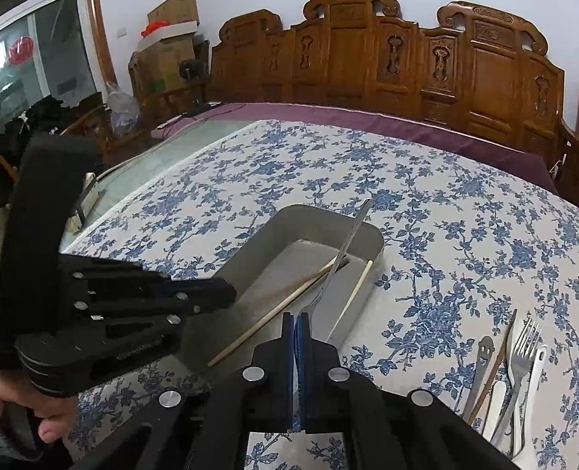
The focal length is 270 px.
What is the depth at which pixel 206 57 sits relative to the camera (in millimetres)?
1638

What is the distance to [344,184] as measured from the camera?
42.9 cm

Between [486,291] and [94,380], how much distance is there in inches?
13.67

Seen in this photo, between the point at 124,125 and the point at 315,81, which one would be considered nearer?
the point at 315,81

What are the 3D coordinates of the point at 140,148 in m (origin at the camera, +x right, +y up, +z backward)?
(-1.034, 0.625, -1.583)

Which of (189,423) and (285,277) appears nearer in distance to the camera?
(189,423)

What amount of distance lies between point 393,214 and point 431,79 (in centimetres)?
99.5

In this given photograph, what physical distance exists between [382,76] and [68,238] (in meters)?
1.336

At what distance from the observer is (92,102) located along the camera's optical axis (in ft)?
2.853

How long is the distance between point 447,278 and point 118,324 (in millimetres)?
302

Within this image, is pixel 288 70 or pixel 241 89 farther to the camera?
pixel 241 89

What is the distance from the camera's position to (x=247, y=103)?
1531 millimetres

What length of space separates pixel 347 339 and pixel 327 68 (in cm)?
136.9

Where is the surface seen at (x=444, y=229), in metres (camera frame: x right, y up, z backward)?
(0.213, 0.011, -0.322)

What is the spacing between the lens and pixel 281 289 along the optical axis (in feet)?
0.921

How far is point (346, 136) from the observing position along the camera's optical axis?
0.597 meters

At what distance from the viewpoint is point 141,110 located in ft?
4.858

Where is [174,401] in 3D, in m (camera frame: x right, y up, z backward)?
(-0.034, -0.047, -0.061)

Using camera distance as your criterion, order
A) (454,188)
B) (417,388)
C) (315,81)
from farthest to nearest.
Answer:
(315,81) > (454,188) > (417,388)

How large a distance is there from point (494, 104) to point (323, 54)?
2.859 ft

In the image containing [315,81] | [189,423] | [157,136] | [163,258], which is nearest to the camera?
[189,423]

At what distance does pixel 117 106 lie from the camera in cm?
140.9

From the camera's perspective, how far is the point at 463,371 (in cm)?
18.0
